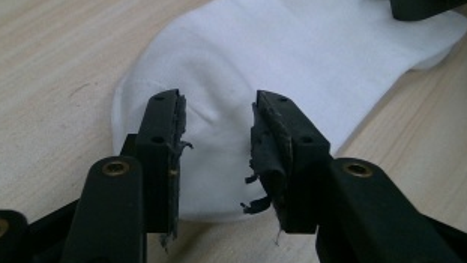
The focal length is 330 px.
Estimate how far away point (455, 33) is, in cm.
16.6
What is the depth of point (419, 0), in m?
0.148
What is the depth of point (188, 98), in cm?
10.2
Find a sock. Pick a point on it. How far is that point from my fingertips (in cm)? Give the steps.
Where the fingertips would meet: at (218, 124), depth ≈ 11.4 cm
Sock: at (292, 35), depth ≈ 15.2 cm
Forward = object depth − fingertip depth = 15.2 − 11.4 = 3.8 cm
Right of the fingertips ≈ 3.8 cm
Down from the fingertips ≈ -3.9 cm
Distance = √(forward² + right² + down²) = √(3.8² + 3.8² + (-3.9)²) = 6.6 cm
